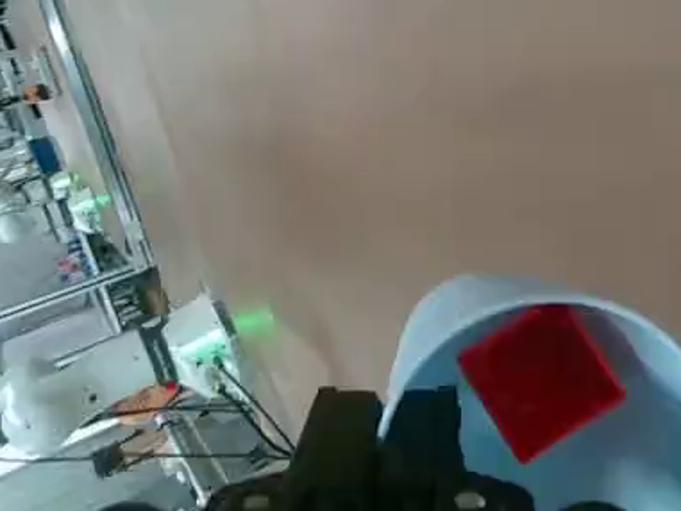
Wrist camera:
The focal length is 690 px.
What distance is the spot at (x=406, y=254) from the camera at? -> The spot at (x=406, y=254) sits about 1.8 ft away.
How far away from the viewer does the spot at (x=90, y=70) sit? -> Looks like 6.0 ft.
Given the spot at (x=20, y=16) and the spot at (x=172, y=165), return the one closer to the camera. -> The spot at (x=172, y=165) is the nearer one.
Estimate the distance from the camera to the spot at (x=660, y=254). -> I'd estimate 1.0 ft.
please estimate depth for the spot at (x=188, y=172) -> I'd say 3.9 ft.
